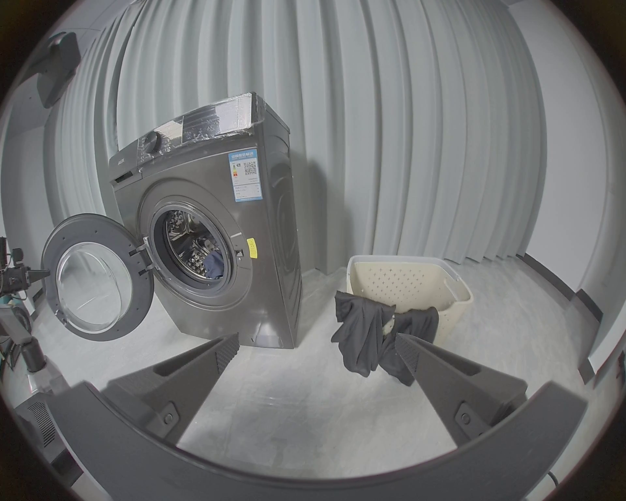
Depth comparison between the spot at pixel 232,108 and the spot at pixel 368,196: which is farther? The spot at pixel 368,196.
Find out if the spot at pixel 287,96 is farther than 270 mm from the camera
Answer yes or no. Yes.
Estimate the depth separation of the spot at pixel 429,245 relative to the spot at pixel 256,299. About 554 mm.
between the spot at pixel 274,211 and the spot at pixel 323,284 which is further from camera The spot at pixel 323,284.
Between the spot at pixel 256,299 and the spot at pixel 232,108, how far is it? About 516 mm.
So how far is the spot at pixel 287,96 from the spot at pixel 323,284? About 1077 mm.
